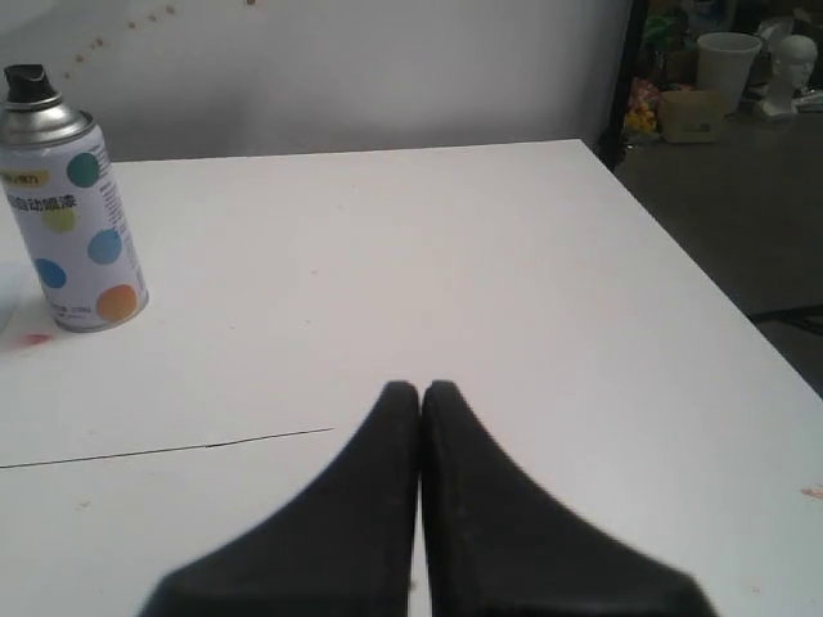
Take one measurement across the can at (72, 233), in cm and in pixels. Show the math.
Physical span: about 16.9 cm
Opposite edges: (24, 65), (100, 329)
Span in pixels = sqrt((100 - 24)^2 + (329 - 65)^2) = 275 px
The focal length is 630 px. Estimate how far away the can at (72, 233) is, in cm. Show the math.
Depth = focal length * physical span / span in pixels = 630 * 16.9 / 275 = 38.7 cm
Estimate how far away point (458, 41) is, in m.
0.724
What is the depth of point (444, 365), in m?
0.405
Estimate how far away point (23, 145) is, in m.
0.356
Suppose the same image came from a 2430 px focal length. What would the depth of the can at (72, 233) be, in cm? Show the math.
Depth = focal length * physical span / span in pixels = 2430 * 16.9 / 275 = 149.3 cm
